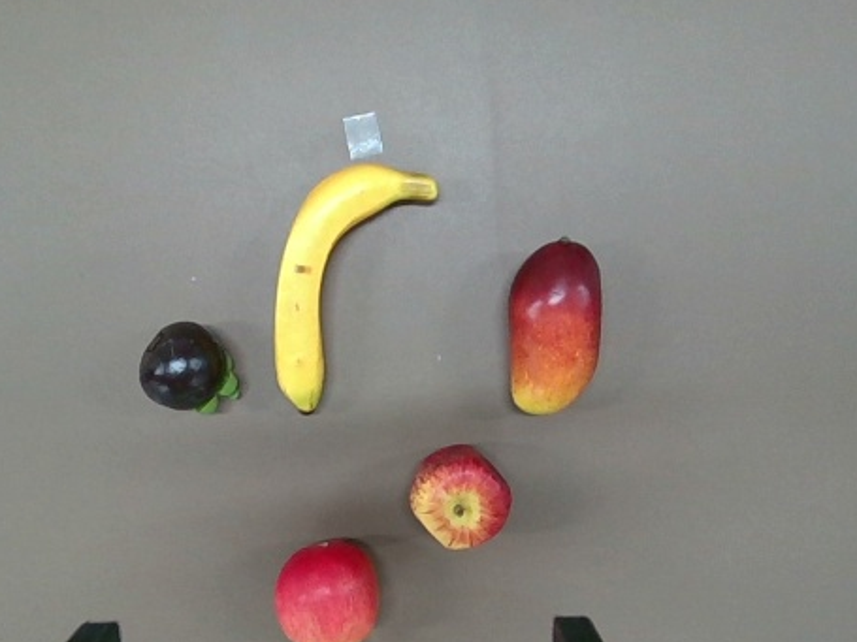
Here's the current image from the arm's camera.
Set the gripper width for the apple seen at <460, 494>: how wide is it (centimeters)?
approx. 7.1 cm
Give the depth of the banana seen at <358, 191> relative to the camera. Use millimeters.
approx. 501 mm
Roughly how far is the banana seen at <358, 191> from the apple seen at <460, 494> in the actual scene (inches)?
approx. 8.6 in
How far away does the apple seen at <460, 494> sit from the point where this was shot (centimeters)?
approx. 50.1 cm
